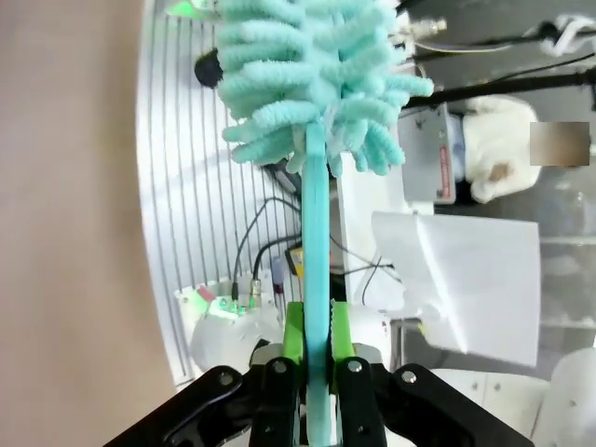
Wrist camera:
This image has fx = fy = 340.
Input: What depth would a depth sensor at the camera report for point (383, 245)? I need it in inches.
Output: About 30.1 inches
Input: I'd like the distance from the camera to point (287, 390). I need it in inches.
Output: About 3.6 inches
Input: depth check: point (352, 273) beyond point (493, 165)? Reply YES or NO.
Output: NO
